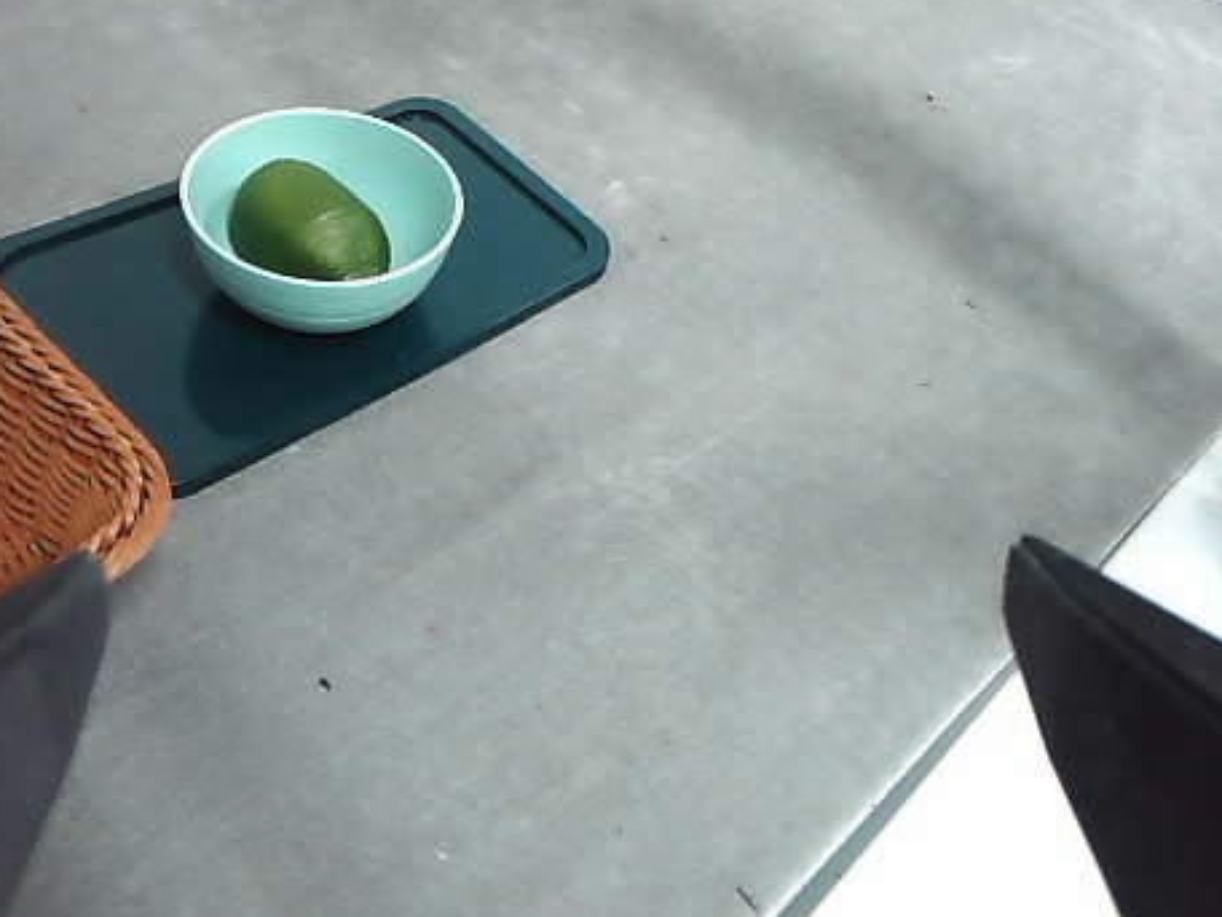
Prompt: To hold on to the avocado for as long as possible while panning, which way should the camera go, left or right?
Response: left

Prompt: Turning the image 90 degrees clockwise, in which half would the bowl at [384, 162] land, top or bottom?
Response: top

